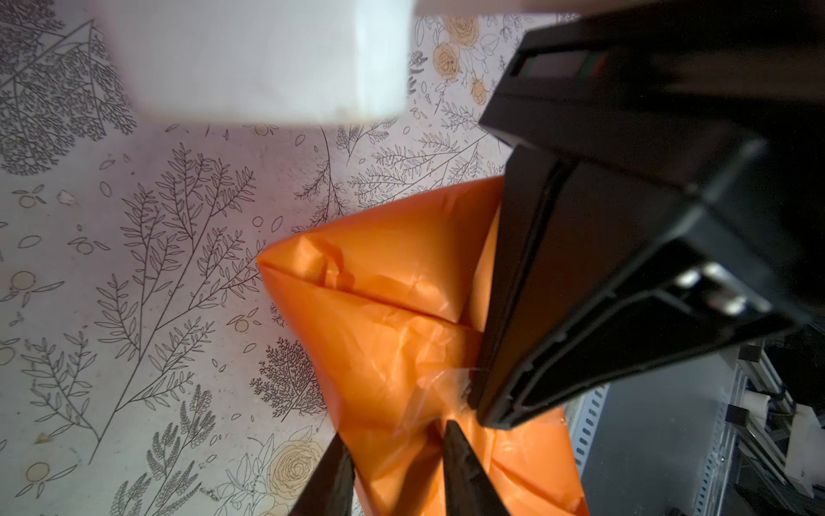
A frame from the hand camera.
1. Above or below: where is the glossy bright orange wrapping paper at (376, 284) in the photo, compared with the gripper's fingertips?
Above
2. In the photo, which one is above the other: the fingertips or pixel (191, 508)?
The fingertips
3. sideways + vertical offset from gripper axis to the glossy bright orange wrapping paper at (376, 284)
7 mm left, 49 mm up
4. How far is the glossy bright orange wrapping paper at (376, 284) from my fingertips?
Roughly 50 mm
